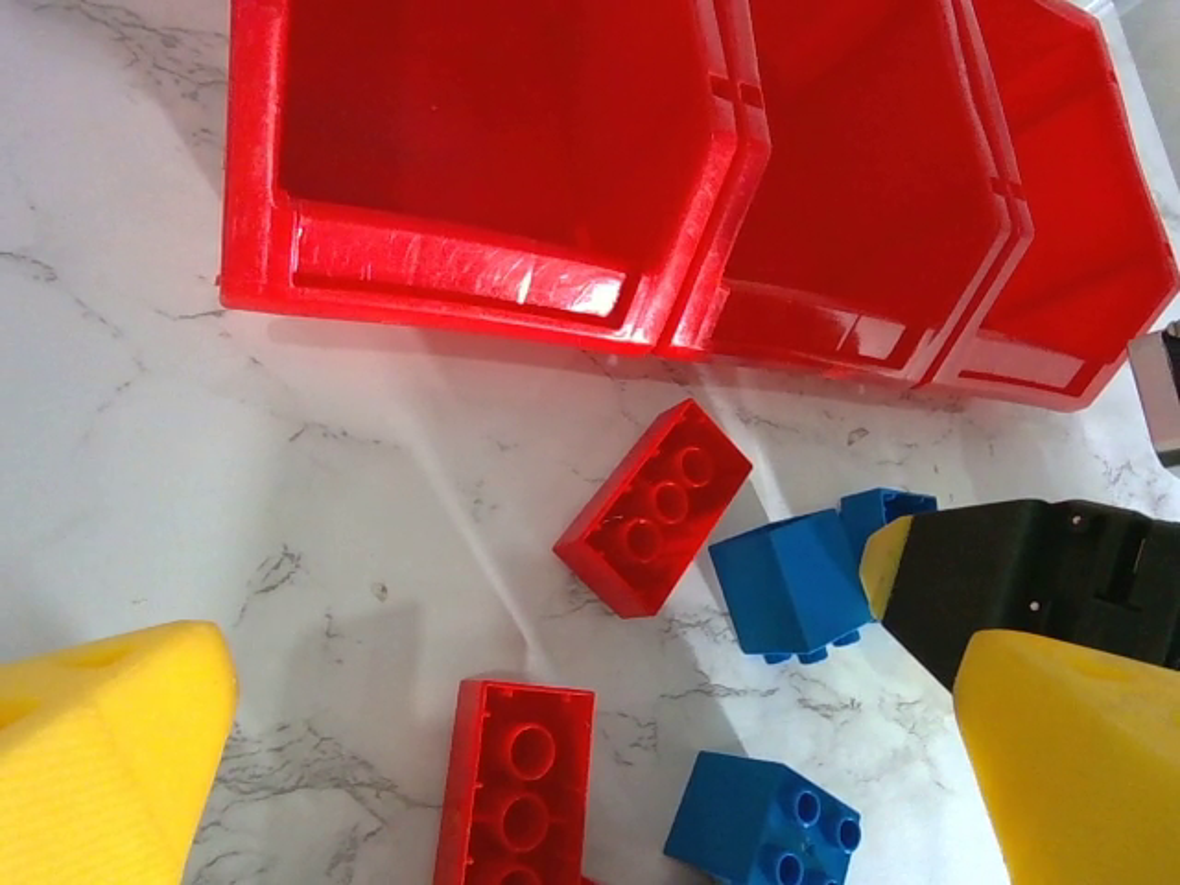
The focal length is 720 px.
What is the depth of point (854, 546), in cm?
23.7
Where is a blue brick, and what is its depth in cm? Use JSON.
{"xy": [867, 511], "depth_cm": 23.9}
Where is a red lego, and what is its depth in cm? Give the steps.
Location: (640, 530)
Edge pixels: (595, 591), (723, 433)
Span in the image = sqrt((723 - 595)^2 + (591 - 433)^2) = 203 px
Physical span ≈ 6.5 cm
Depth = focal length * physical span / span in the image = 720 * 6.5 / 203 = 23.1 cm
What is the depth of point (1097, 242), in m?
0.315
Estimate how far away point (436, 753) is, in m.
0.189
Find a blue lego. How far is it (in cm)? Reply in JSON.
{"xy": [756, 825], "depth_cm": 18.9}
